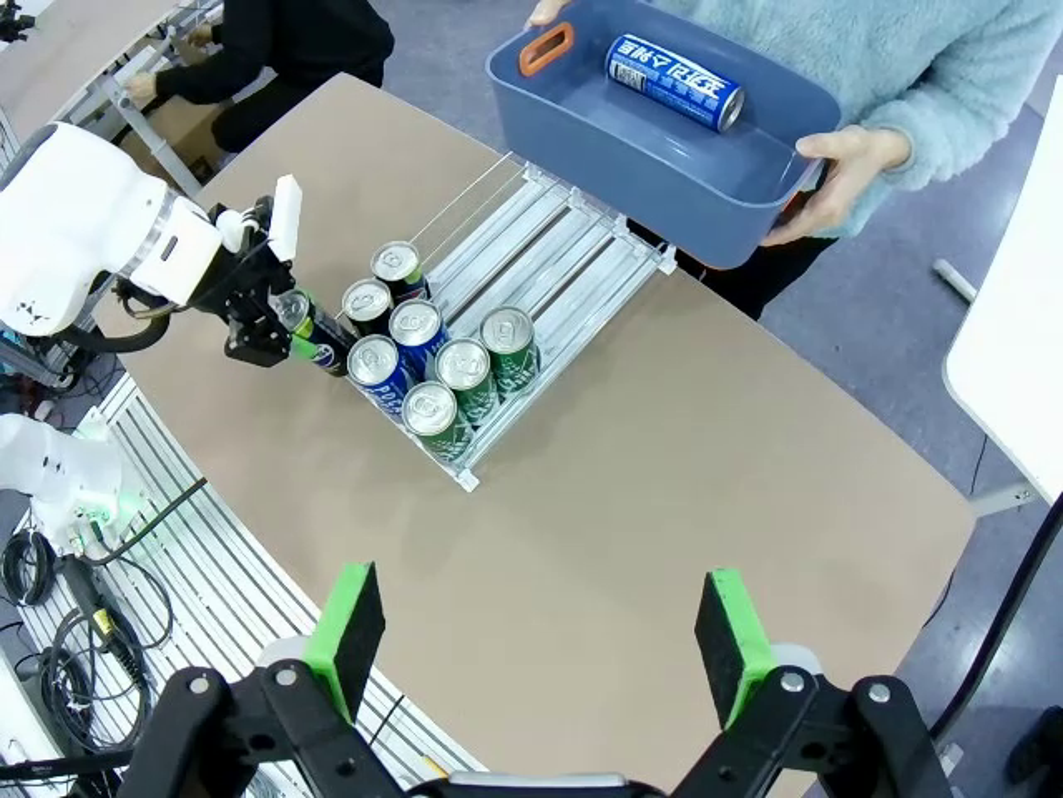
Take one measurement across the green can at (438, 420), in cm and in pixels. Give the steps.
Real size ≈ 4.6 cm
Edges: (419, 438), (456, 404)
Size in pixels = √((456 - 419)² + (438 - 404)²) = 50 px
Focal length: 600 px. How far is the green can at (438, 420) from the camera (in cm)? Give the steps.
Depth = focal length × real size / size in pixels = 600 × 4.6 / 50 = 55.2 cm
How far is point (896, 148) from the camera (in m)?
0.439
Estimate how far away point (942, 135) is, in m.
0.438
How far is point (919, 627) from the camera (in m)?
0.570
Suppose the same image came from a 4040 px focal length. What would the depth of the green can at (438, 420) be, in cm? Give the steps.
Depth = focal length × real size / size in pixels = 4040 × 4.6 / 50 = 371.7 cm
